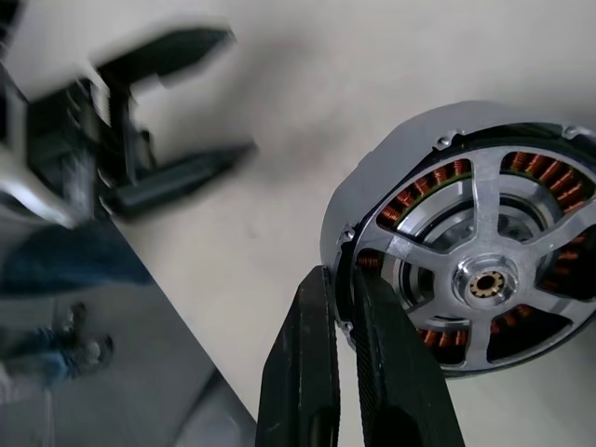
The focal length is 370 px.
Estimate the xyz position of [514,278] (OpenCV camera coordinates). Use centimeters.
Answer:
(5.5, 1.4, 9.0)

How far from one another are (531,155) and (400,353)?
55mm

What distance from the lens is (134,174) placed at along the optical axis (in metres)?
0.179

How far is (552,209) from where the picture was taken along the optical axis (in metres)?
0.088

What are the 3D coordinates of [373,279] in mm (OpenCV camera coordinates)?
(19, 13, 84)

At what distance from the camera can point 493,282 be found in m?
0.091

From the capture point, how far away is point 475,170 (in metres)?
0.082

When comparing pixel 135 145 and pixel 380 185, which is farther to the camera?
pixel 135 145

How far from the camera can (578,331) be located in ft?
0.309

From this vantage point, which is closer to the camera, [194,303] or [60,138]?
[60,138]

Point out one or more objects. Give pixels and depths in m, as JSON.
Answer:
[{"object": "motor housing", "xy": [475, 252], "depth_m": 0.089}]

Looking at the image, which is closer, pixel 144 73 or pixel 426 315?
pixel 426 315

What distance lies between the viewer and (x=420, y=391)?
6.1cm

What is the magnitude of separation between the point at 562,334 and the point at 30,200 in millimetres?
199

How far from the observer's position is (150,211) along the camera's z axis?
0.584 feet

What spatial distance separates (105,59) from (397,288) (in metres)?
0.188

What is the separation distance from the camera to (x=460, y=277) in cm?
9.1

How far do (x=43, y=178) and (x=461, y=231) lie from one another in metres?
0.169
